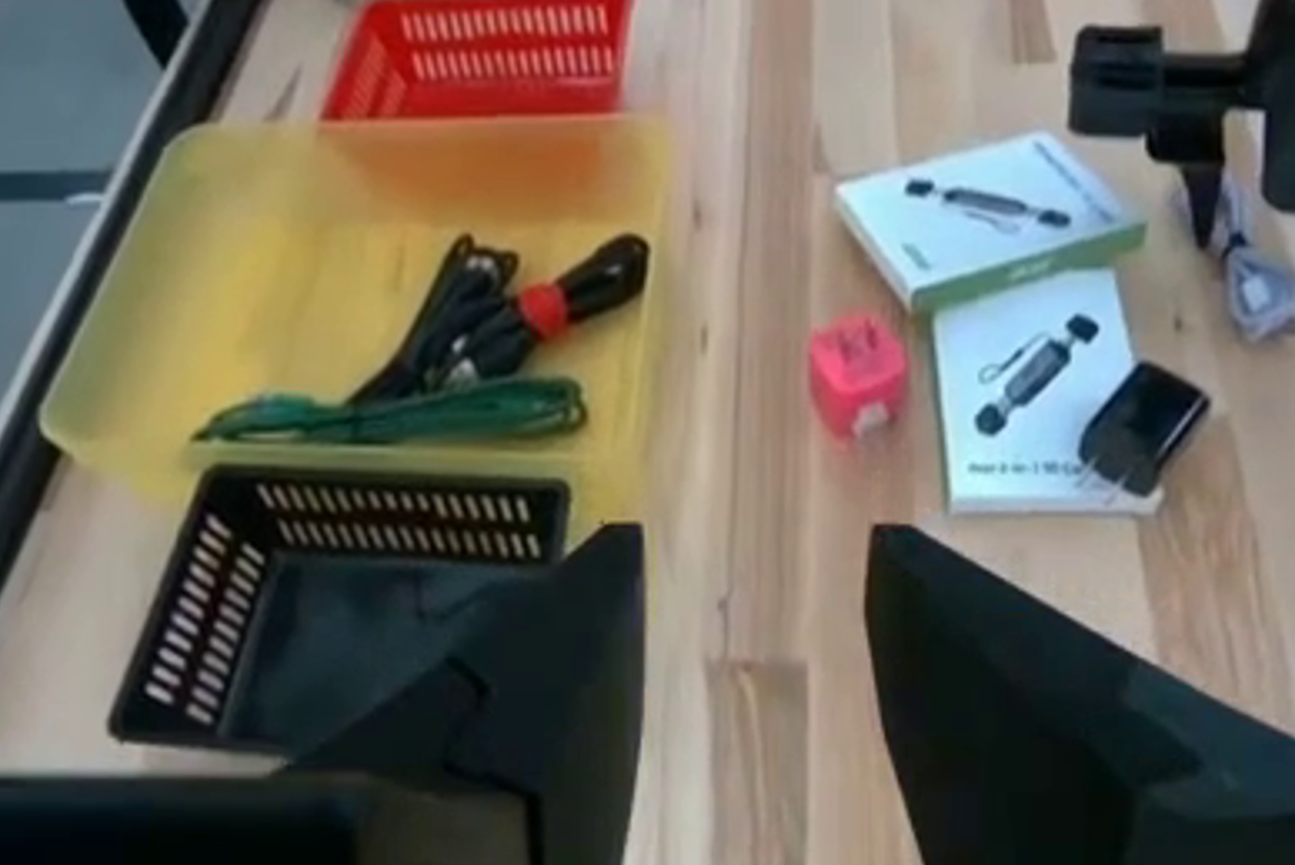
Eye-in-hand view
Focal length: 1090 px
Operator: Need to know how long the black charger located at 1149,415 is before moving on. Answer in inches.
Robot: about 1.8 inches
Operator: teleop here, will the black charger located at 1149,415 fit between the pads at 2 inches open? Answer yes or no.
Robot: yes
Operator: will need to grip the pink-red plug cube located at 852,349, how wide is it
Answer in inches.
Robot: about 1.5 inches
Operator: How far from the camera would you say the pink-red plug cube located at 852,349 is in inches?
Robot: about 17.8 inches
